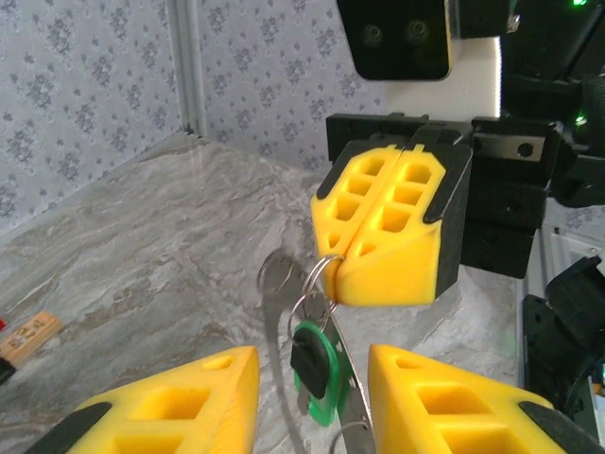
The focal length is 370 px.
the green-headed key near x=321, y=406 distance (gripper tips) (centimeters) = 3.4
